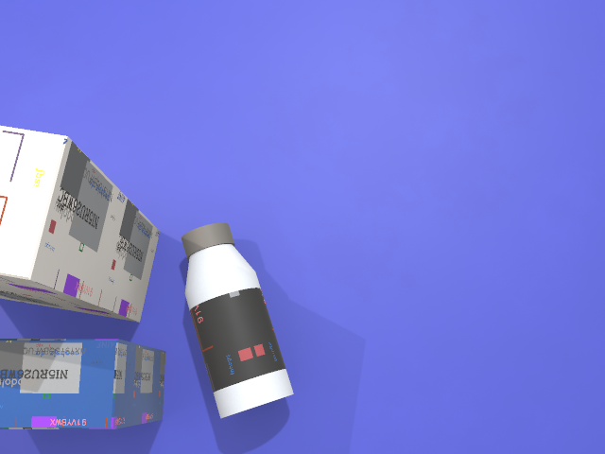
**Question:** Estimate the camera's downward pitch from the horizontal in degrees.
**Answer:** 77 degrees.

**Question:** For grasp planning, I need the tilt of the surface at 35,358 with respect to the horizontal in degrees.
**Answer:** 0 degrees.

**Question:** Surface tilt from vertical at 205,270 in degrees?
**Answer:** 63 degrees.

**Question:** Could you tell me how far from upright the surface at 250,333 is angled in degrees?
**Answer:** 63 degrees.

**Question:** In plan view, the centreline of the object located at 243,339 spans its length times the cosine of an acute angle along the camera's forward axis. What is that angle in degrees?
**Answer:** 14 degrees.

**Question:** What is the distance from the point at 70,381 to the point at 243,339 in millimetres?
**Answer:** 100 mm.

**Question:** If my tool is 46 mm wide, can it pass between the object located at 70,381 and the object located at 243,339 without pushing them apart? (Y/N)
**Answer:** N.

